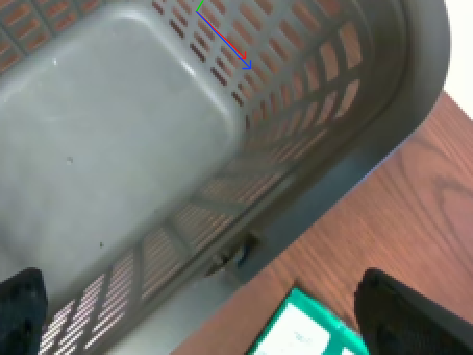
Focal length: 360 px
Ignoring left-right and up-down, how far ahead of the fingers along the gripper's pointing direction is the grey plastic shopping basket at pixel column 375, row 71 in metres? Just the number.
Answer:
0.148
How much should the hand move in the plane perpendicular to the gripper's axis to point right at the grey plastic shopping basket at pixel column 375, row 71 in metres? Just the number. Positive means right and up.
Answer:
[+0.107, +0.025]
